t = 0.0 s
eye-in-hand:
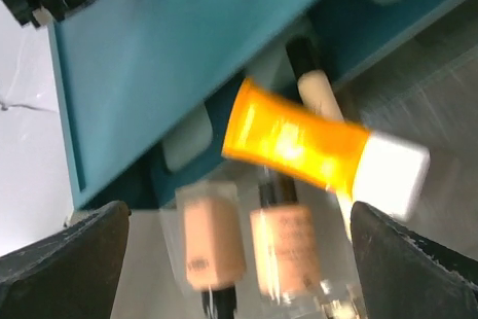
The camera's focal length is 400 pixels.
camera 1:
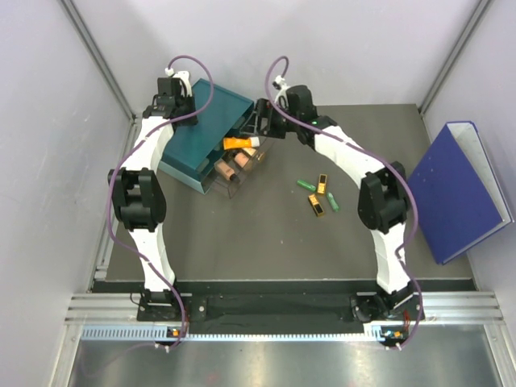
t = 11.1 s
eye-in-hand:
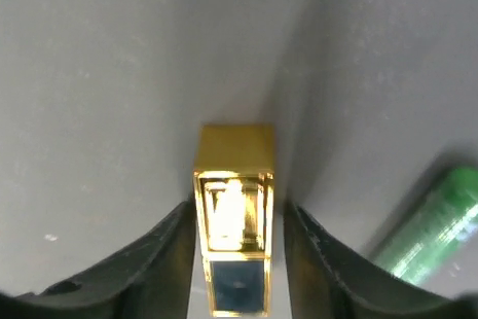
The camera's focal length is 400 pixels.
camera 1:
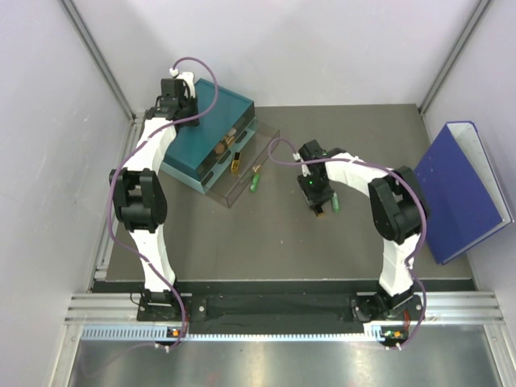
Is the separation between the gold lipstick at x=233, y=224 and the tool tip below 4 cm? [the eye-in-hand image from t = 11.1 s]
Yes.
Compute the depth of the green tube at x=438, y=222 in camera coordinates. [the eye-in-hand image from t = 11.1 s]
13.4 cm.
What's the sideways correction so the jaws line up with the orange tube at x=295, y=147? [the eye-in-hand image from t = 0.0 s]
2.9 cm right.
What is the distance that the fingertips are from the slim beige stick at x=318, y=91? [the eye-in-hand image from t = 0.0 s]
11.9 cm.
